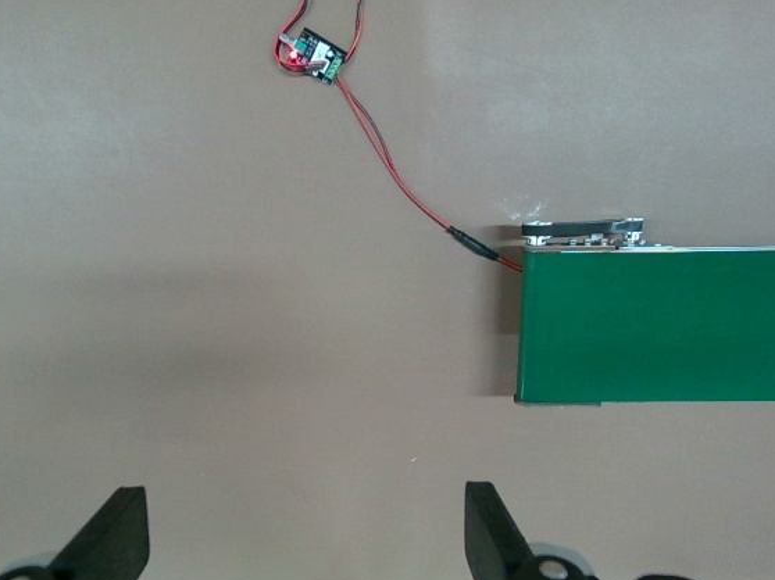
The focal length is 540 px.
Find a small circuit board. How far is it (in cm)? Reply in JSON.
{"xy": [313, 50], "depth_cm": 51.9}
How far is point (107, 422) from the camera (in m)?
0.626
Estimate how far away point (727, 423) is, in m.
0.594
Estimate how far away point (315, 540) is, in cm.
64.8
